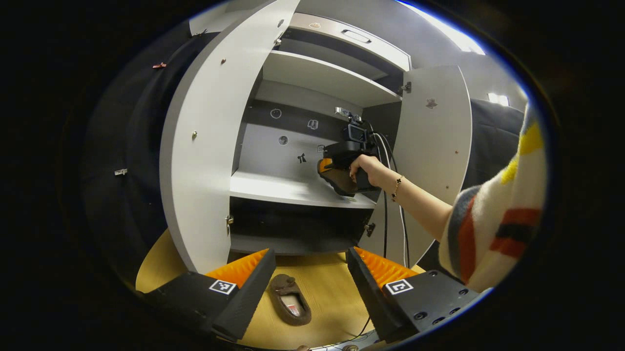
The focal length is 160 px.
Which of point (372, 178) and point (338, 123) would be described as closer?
point (372, 178)

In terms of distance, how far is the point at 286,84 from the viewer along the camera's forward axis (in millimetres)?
546

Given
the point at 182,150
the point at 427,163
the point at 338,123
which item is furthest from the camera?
the point at 338,123

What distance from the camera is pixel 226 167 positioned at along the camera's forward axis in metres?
0.29

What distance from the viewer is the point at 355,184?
422 mm

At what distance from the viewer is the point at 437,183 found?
301 mm

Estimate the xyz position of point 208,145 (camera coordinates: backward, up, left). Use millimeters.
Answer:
(-164, 48, 132)

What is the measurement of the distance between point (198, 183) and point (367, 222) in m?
0.53

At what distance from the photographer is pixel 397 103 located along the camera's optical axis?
46.7 cm

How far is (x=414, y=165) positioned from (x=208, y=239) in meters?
0.52

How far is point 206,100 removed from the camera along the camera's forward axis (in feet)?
0.38

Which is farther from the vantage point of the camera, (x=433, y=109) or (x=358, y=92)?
(x=358, y=92)

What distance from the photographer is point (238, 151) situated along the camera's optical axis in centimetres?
49.7

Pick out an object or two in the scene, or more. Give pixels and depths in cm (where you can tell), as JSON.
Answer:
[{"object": "striped sleeve", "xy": [493, 229]}, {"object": "shoe cabinet", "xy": [313, 141], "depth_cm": 65.2}, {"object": "wooden floor", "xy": [332, 297]}]

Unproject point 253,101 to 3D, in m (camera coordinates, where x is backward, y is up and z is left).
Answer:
(-0.524, 0.351, 0.234)

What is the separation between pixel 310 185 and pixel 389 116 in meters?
0.44

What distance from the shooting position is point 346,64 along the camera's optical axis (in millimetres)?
515

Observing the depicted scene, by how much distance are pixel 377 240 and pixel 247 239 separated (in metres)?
0.42
